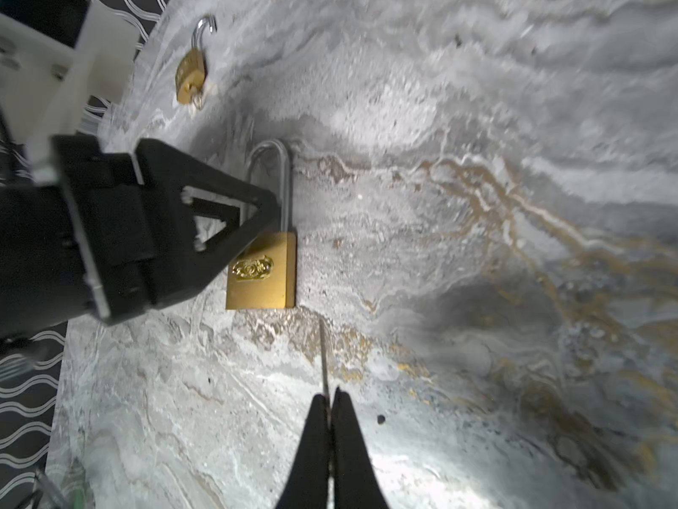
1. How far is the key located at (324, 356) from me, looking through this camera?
15.9cm
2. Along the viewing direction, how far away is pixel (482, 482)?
10.7cm
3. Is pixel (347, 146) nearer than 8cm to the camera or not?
No
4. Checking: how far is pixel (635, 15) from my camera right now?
9.7cm
